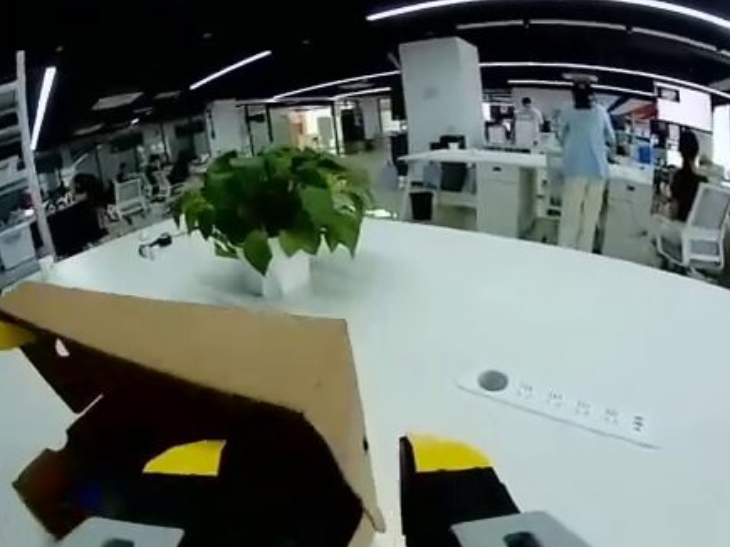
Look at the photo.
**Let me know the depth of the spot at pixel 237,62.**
approximately 4.54 m

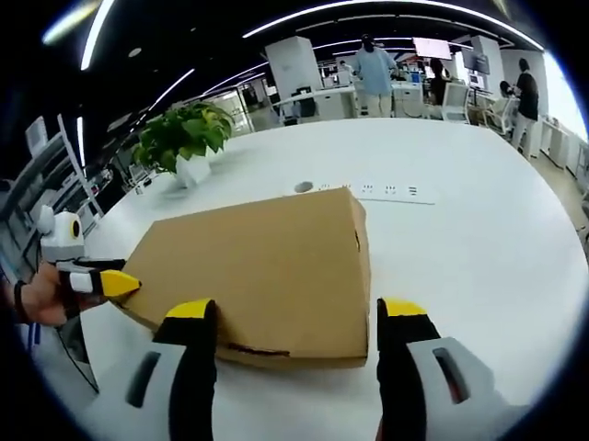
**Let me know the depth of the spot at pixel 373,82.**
approximately 1.73 m

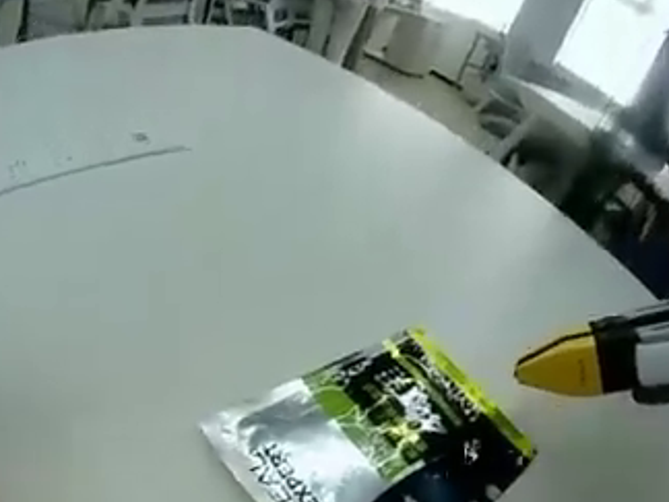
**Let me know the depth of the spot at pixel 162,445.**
approximately 0.18 m

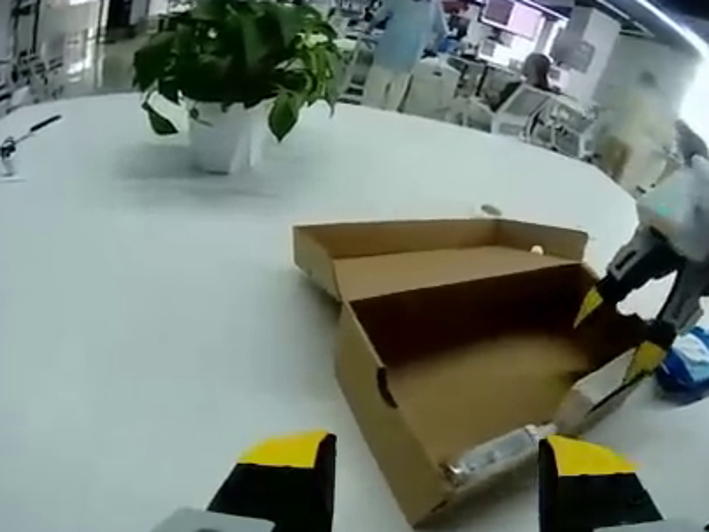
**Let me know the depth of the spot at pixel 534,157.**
approximately 1.00 m

